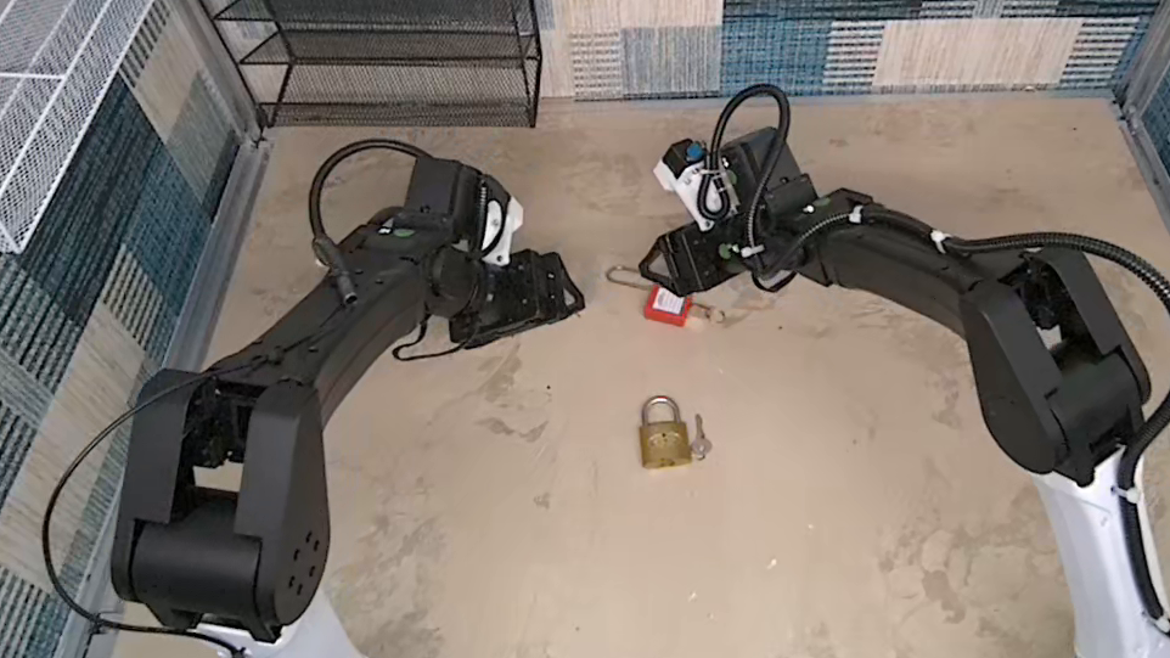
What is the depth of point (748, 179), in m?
0.85
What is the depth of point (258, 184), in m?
1.17
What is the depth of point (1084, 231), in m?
1.11
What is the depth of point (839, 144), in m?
1.20
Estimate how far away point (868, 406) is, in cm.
94.9
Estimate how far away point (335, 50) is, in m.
1.19
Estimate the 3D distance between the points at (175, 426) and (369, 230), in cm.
24.2
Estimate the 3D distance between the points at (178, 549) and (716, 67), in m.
0.91
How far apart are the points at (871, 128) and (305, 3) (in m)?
0.74
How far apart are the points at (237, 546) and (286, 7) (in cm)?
81.3
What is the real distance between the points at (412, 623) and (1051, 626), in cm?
56.6
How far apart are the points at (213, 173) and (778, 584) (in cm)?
84.8
